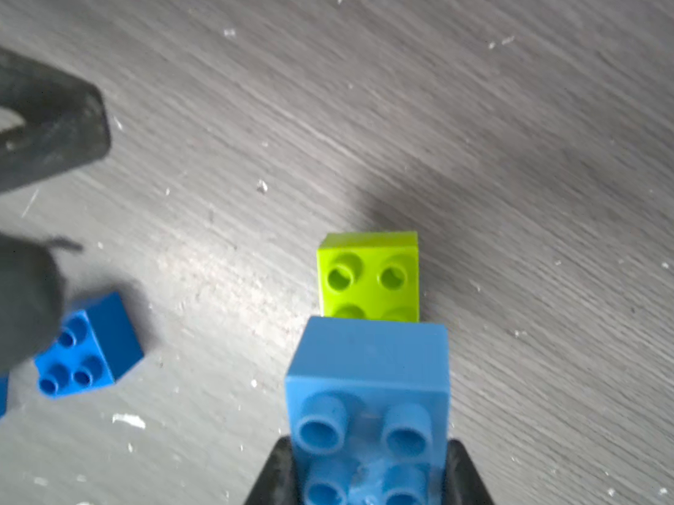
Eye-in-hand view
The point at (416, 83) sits 14.4 cm from the camera.
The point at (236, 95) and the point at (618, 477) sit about 21.5 cm from each other.
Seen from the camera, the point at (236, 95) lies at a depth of 15.9 cm.
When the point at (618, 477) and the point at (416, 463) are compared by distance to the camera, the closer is the point at (416, 463).
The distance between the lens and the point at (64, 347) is 17.8 cm.
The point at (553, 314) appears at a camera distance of 15.5 cm.
